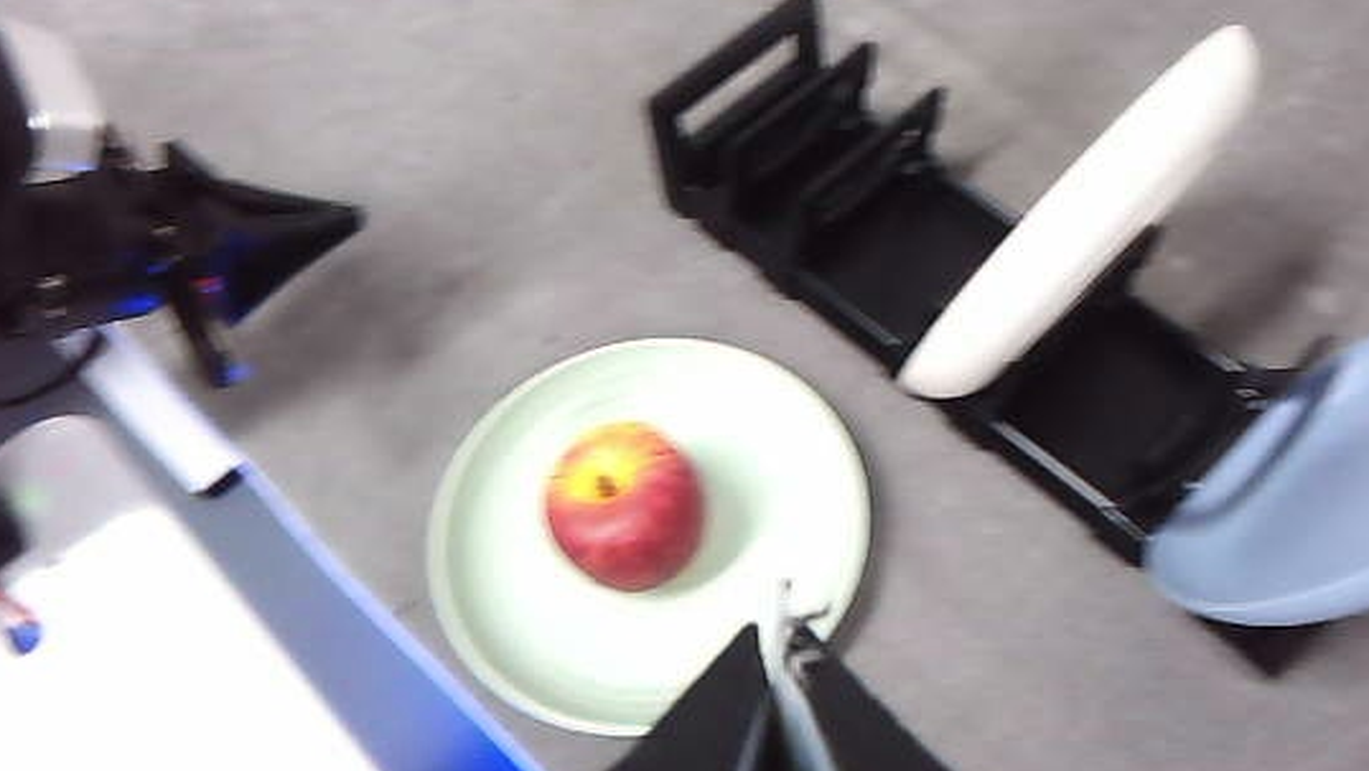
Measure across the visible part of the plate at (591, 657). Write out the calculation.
Real size ≈ 20.7 cm
Opposite edges: (446, 630), (839, 420)
Apparent size = sqrt((839 - 446)^2 + (630 - 420)^2) = 446 px
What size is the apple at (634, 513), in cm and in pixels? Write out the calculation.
Real size ≈ 7.1 cm
Opposite edges: (571, 450), (684, 563)
Apparent size = sqrt((684 - 571)^2 + (563 - 450)^2) = 160 px
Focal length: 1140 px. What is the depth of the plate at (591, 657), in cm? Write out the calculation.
Depth = focal length * real size / apparent size = 1140 * 20.7 / 446 = 52.9 cm
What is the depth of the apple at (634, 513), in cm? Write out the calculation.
Depth = focal length * real size / apparent size = 1140 * 7.1 / 160 = 50.6 cm
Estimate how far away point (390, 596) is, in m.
0.543
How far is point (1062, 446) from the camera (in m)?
0.558
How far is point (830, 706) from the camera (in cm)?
10.6
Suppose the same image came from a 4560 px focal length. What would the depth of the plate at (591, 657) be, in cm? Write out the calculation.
Depth = focal length * real size / apparent size = 4560 * 20.7 / 446 = 211.6 cm
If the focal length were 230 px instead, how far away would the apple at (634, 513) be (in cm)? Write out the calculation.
Depth = focal length * real size / apparent size = 230 * 7.1 / 160 = 10.2 cm
